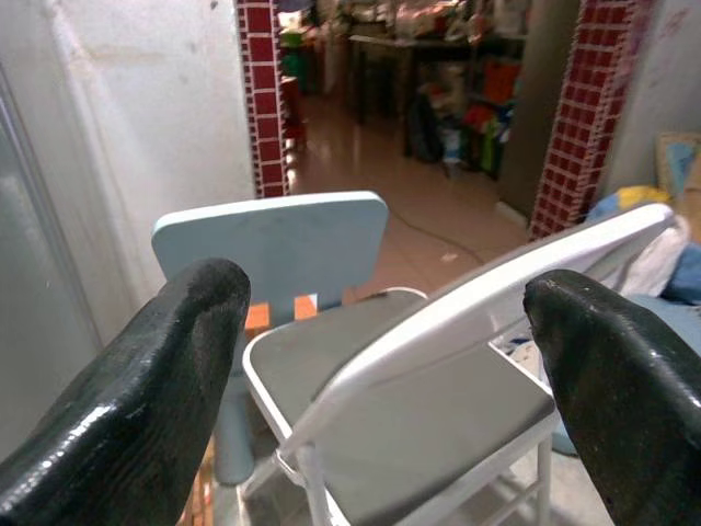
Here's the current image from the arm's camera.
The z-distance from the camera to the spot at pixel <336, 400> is 12 inches.
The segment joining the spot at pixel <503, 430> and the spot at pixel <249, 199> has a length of 28 inches.
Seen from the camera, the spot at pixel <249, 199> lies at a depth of 40 inches.
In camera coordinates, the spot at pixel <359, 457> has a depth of 22 inches.
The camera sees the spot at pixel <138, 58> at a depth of 33 inches.
